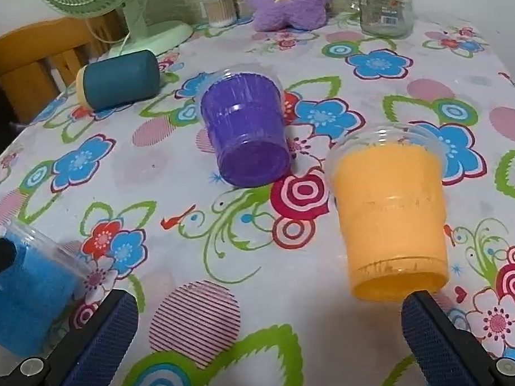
Once the image is turned upside down by a half-turn rotation, is the orange cup at (x=385, y=172) on the right or left of the purple cup at (x=242, y=112)?
=> Left
Would a hand coming straight in from the right edge of the frame pass the orange cup at (x=385, y=172)'s horizontal position before reaching the purple cup at (x=242, y=112)'s?
=> Yes
Suppose two grippers wait at opposite side edges of the image. Which one, right or left, has the shorter reach to the teal canister?
=> Left
Pushing the teal canister leftward: does that bring it nearer the image centre?
=> No
Suppose you tipped the photo onto its side so its top edge faced right. Which of the orange cup at (x=385, y=172) or the teal canister would sit nearer the right edge?
=> The teal canister
